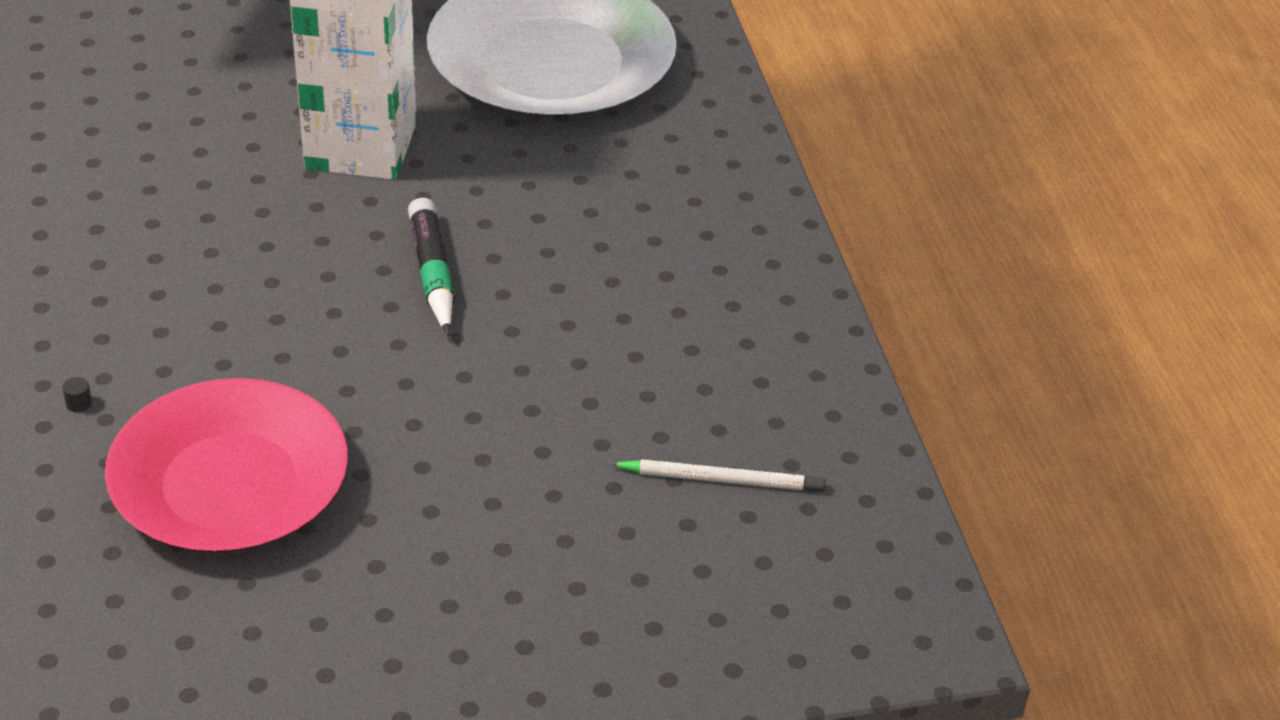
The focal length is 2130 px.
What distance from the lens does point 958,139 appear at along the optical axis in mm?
2645

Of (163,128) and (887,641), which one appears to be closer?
(887,641)

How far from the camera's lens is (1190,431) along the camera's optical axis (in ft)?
7.487

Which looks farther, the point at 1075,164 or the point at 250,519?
the point at 1075,164

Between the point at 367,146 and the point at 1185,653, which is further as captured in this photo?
the point at 1185,653

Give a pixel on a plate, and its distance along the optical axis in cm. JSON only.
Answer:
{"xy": [551, 51], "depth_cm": 161.5}

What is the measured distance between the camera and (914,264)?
246.6 centimetres

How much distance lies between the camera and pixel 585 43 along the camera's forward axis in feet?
5.328

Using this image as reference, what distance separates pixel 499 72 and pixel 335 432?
40.7 centimetres

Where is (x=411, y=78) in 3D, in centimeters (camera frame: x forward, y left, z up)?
(150.9, 16.2, 19.9)

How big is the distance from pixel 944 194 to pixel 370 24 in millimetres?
1274

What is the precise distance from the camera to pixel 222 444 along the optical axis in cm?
129.9

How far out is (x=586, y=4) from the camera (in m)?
1.651

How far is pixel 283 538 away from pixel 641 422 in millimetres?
235

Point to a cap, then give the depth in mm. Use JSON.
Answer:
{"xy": [77, 394], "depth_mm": 1310}

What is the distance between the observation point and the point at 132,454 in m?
1.274

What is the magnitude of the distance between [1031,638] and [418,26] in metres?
0.871

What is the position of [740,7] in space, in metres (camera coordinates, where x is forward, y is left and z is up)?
(2.838, -0.134, 0.470)

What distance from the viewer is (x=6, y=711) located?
1.152 m
